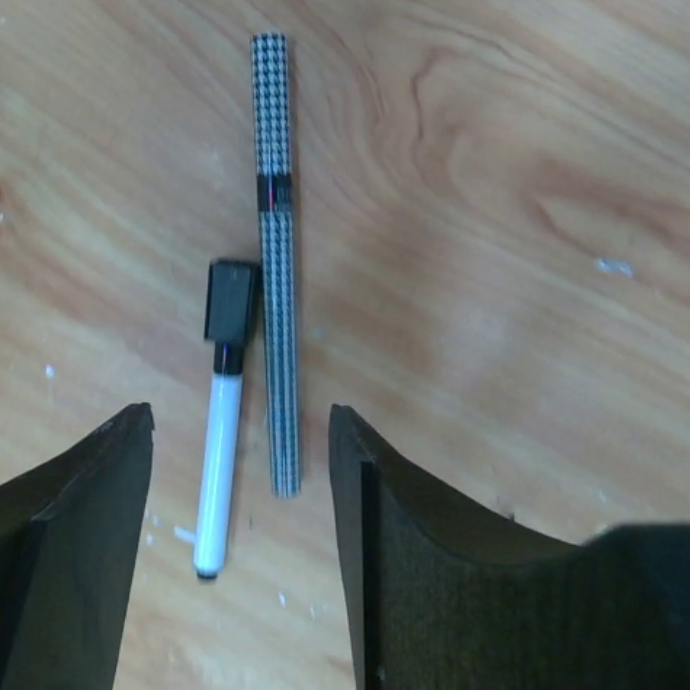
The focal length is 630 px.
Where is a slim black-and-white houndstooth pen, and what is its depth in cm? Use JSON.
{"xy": [268, 47], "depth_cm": 15.8}
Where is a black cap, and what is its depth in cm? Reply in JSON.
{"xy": [233, 283], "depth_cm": 17.2}
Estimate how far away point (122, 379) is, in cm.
19.9
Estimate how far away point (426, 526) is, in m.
0.077
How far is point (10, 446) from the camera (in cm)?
21.4
